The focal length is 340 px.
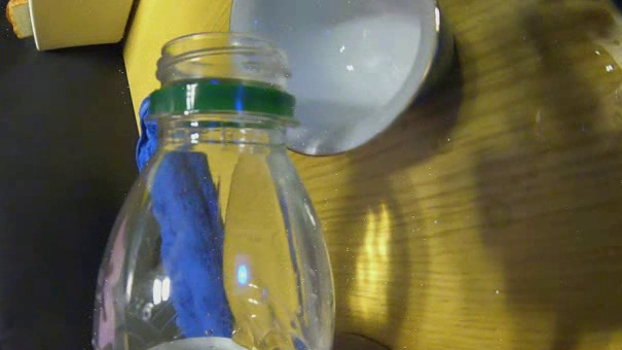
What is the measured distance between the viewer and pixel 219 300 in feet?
0.200

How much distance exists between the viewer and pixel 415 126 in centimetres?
13.7

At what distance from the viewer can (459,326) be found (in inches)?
4.71

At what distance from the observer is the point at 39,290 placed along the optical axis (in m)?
0.250

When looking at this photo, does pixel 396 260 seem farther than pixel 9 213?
No

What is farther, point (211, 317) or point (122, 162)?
point (122, 162)

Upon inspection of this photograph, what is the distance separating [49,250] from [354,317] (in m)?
0.340

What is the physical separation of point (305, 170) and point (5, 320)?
364 millimetres

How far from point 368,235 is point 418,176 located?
0.043m

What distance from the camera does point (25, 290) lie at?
0.237 m

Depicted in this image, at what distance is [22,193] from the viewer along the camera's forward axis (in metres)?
0.276

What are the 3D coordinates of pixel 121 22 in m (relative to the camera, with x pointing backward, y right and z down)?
(-0.444, -0.287, -0.317)

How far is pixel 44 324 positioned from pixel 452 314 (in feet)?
1.280

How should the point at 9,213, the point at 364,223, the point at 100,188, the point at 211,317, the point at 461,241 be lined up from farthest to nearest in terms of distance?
the point at 100,188 > the point at 9,213 > the point at 364,223 > the point at 461,241 > the point at 211,317

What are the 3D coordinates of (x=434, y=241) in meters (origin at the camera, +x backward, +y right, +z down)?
(-0.132, 0.054, 0.029)

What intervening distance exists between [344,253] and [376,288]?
0.091 feet

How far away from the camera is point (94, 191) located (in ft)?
1.133

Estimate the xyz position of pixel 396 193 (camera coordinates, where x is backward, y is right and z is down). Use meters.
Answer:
(-0.146, 0.039, 0.008)

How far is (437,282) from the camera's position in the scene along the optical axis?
131 millimetres

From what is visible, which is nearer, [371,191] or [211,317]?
[211,317]

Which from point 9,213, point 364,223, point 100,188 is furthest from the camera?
point 100,188

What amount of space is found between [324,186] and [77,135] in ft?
1.201

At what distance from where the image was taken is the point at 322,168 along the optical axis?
0.587 feet
